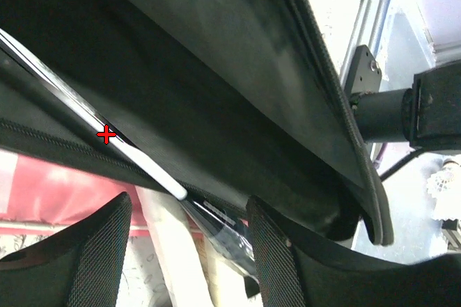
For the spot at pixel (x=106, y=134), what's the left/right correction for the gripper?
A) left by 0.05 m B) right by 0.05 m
A)
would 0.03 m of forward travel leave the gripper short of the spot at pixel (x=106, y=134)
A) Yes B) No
A)
